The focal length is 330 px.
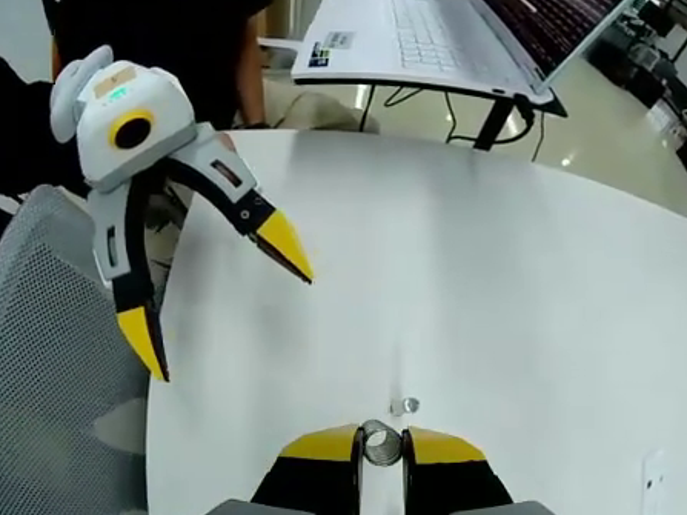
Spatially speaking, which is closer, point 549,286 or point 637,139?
point 549,286

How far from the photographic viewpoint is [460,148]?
1.390ft

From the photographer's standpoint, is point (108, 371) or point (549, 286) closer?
point (108, 371)

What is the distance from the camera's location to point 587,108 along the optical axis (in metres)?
2.19

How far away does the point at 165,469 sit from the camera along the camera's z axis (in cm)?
21.6

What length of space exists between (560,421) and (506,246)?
0.688ft

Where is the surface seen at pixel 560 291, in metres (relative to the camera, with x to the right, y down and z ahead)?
(0.256, 0.035, 0.323)

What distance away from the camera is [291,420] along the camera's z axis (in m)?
0.25

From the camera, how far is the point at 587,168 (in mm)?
1706

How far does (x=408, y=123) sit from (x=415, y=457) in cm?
163.7

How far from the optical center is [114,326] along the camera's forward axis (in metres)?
0.25

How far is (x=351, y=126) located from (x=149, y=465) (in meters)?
0.71

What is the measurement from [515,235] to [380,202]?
17.0 centimetres

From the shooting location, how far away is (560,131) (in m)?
1.86

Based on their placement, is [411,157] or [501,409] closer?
[501,409]

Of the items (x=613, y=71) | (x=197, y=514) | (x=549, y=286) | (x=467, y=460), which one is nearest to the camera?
(x=467, y=460)

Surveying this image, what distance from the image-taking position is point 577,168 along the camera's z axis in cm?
167.7

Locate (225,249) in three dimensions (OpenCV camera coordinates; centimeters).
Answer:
(-12.4, -1.0, 32.6)

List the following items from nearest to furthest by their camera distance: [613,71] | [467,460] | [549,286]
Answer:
[467,460] → [549,286] → [613,71]

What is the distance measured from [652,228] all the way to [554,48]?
43.3 centimetres

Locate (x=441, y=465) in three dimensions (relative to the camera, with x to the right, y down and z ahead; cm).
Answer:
(2.6, 5.7, 7.3)

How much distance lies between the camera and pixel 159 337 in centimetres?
18.1

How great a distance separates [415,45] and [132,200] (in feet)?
1.01
